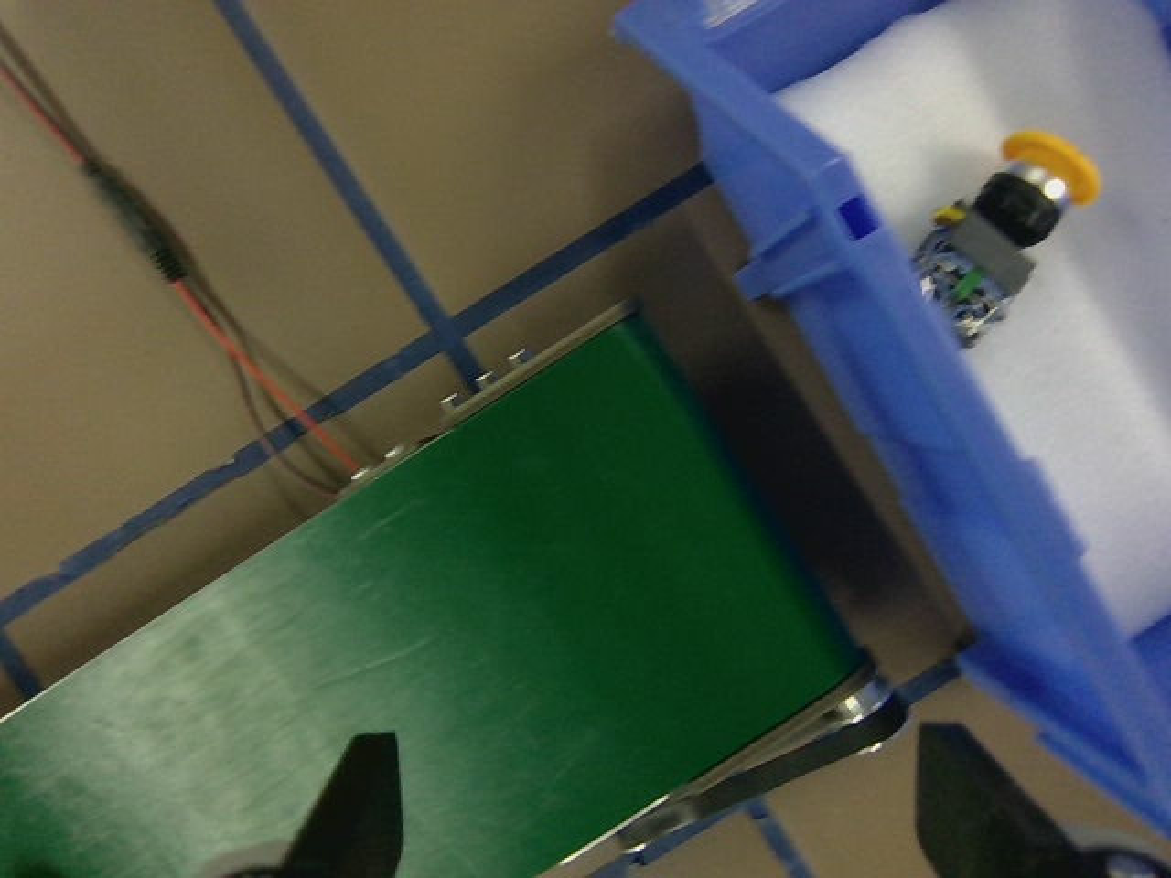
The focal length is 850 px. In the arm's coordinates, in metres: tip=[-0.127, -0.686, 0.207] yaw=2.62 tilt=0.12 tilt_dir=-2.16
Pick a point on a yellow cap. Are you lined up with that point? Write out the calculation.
Yellow cap: at (1047, 150)
Going straight down, the gripper lands at: (622, 607)
Gap right in the picture ≈ 0.154 m
Gap up in the picture ≈ 0.155 m
Picture right, in the arm's axes = (cos(yaw), sin(yaw)) = (cos(2.62), sin(2.62)) = (-0.867, 0.498)
Picture up, in the arm's axes = (-sin(yaw), cos(yaw)) = (-0.498, -0.867)
Move = gap right × picture right + gap up × picture up = 0.154 × (-0.867, 0.498) + 0.155 × (-0.498, -0.867) = (-0.211, -0.058) m
New position = tip + move = (-0.127, -0.686) + (-0.211, -0.058) = (-0.338, -0.744) m
Distance to move = √((-0.211)² + (-0.058)²) = 0.219 m
Lined up (within 0.02 m)? 0.219 ≥ 0.02, so no
